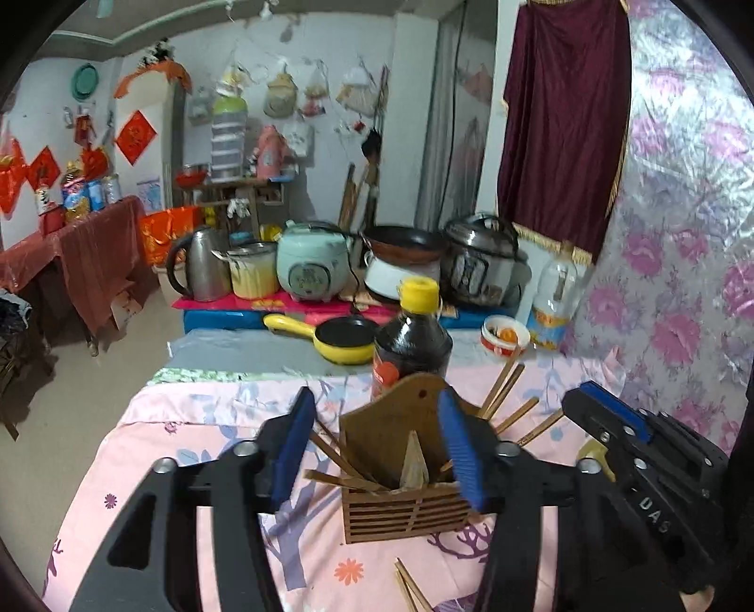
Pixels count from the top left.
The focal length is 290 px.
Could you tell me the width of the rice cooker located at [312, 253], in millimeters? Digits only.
202
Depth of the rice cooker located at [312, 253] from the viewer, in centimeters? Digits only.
74
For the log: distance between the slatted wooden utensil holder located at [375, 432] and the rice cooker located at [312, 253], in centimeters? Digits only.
58
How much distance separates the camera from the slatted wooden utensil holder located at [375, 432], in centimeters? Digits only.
26
